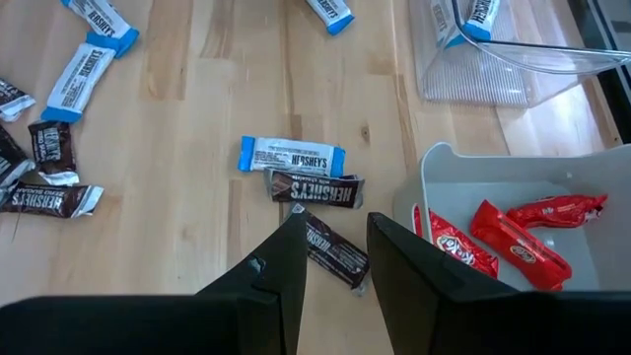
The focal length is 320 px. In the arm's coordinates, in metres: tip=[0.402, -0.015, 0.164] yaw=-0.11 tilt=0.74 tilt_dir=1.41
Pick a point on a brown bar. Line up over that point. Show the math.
Brown bar: at (335, 253)
Where the gripper would land: (316, 273)
Offset right in the image ≈ 0.015 m
Offset up in the image ≈ 0.015 m
Image right, in the arm's axes = (cos(yaw), sin(yaw)) = (cos(-0.11), sin(-0.11)) = (0.994, -0.110)
Image up, in the arm's axes = (-sin(yaw), cos(yaw)) = (0.110, 0.994)
Move = offset right · image right + offset up · image up = 0.015 · (0.994, -0.110) + 0.015 · (0.110, 0.994) = (0.017, 0.013) m
Goal = tip + move = (0.402, -0.015) + (0.017, 0.013) = (0.419, -0.002) m
Distance to move = √(0.017² + 0.013²) = 0.021 m
Lined up already (within 0.02 m)? 0.021 ≥ 0.02, so no
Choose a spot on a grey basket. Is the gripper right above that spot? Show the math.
Grey basket: at (513, 213)
Where the gripper would land: (316, 273)
Offset right in the image ≈ 0.170 m
Offset up in the image ≈ 0.049 m
Image right, in the arm's axes = (cos(yaw), sin(yaw)) = (cos(-0.11), sin(-0.11)) = (0.994, -0.110)
Image up, in the arm's axes = (-sin(yaw), cos(yaw)) = (0.110, 0.994)
Move = offset right · image right + offset up · image up = 0.170 · (0.994, -0.110) + 0.049 · (0.110, 0.994) = (0.174, 0.030) m
Goal = tip + move = (0.402, -0.015) + (0.174, 0.030) = (0.576, 0.015) m
Distance to move = √(0.174² + 0.030²) = 0.177 m
Lined up (within 0.02 m)? 0.177 ≥ 0.02, so no
